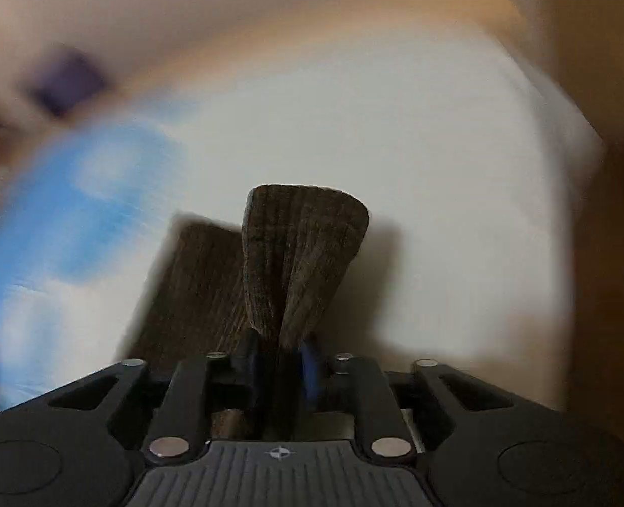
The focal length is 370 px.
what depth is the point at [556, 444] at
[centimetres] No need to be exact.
5 cm

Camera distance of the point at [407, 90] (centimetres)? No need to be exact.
28 cm

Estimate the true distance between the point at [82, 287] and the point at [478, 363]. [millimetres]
401 mm

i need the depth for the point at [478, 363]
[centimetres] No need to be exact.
16 cm

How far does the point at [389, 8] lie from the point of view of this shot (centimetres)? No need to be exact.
34 cm

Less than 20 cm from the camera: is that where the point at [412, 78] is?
No

